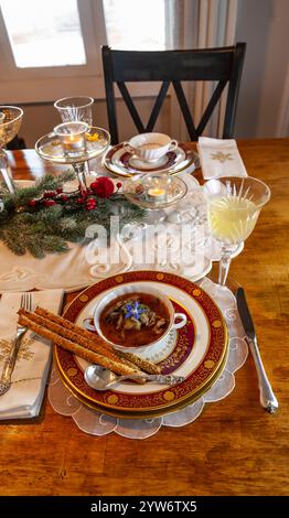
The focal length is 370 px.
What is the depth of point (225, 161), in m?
1.08
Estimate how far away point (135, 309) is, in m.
0.57
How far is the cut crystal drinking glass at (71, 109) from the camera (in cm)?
102.5
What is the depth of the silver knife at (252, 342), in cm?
57.3
